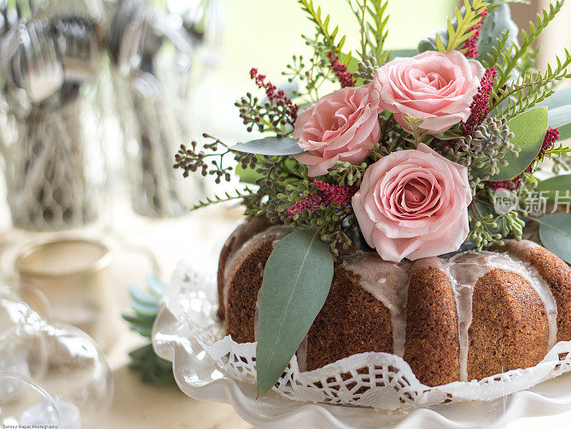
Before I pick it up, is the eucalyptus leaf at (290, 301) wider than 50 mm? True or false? False.
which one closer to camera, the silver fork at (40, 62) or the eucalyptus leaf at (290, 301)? The eucalyptus leaf.
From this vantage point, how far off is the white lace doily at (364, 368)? 59.4 cm.
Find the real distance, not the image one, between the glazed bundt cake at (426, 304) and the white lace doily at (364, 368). 5.5 cm.
